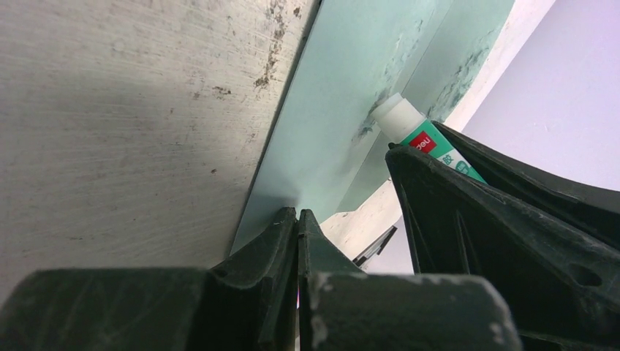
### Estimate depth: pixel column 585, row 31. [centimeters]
59.6 centimetres.

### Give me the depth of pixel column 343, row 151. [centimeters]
16.1 centimetres.

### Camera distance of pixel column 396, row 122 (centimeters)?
14.3 centimetres.

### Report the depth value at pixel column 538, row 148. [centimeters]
64.8 centimetres.

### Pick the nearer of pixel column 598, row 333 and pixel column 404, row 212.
Pixel column 598, row 333.

